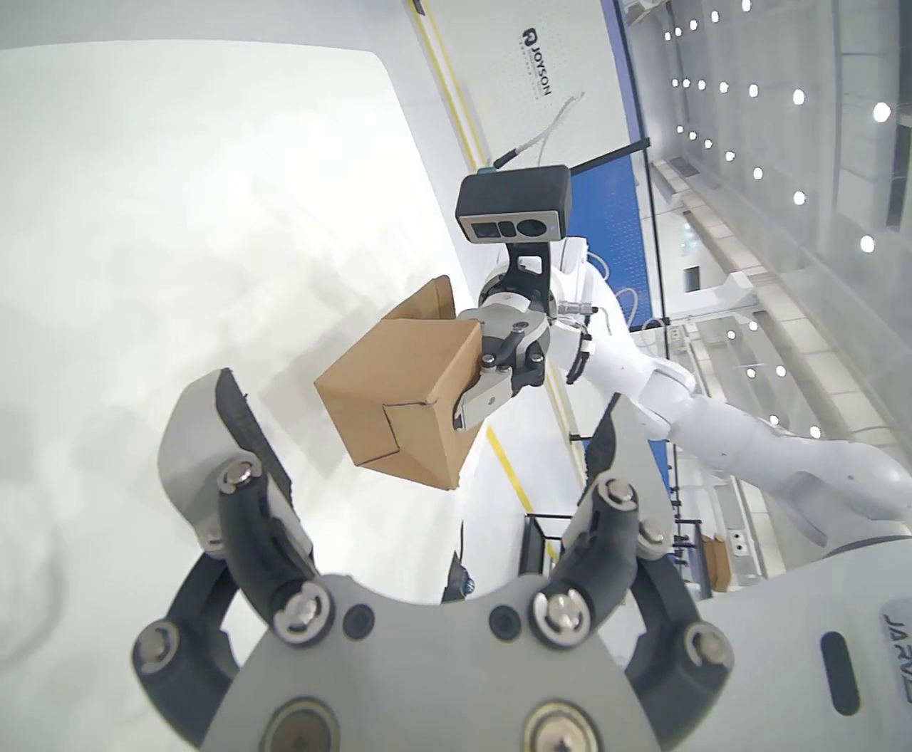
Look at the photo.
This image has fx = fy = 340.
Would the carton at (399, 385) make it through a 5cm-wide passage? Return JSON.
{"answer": false}
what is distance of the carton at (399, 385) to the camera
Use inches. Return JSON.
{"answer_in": 7.3}
